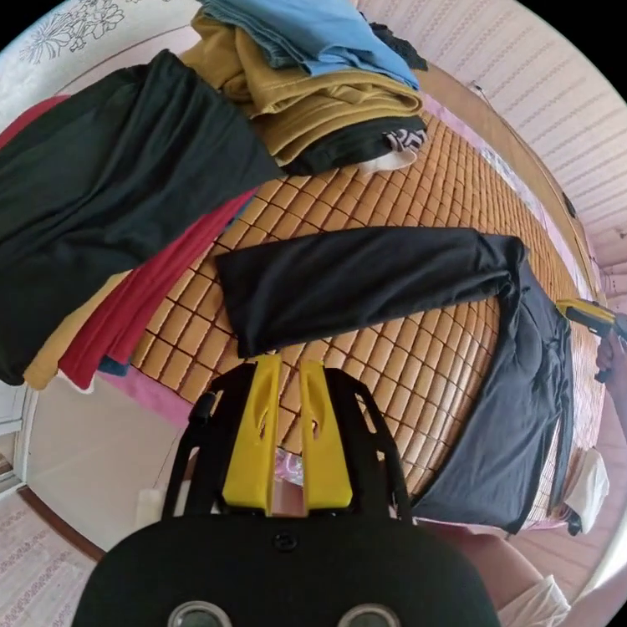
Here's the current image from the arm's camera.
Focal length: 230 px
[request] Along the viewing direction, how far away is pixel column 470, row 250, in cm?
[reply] 32 cm
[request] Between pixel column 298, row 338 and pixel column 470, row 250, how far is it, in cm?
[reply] 30 cm
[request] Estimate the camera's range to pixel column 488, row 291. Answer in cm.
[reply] 32 cm
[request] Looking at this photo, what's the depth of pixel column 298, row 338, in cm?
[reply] 23 cm
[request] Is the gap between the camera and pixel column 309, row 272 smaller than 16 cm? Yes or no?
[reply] no
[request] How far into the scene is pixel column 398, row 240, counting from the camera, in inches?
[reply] 11 in
